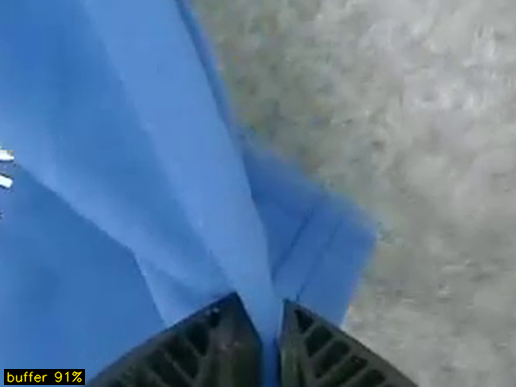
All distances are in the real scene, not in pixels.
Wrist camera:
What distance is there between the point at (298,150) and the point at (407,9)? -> 4.7 centimetres
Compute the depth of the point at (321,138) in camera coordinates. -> 20.2 centimetres
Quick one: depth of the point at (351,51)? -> 20.1 centimetres
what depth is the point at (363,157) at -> 20.5 centimetres
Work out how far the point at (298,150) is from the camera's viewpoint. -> 20.1 centimetres
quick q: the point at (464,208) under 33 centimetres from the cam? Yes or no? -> yes
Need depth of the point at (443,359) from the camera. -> 21.5 centimetres
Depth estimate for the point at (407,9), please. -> 20.3 centimetres
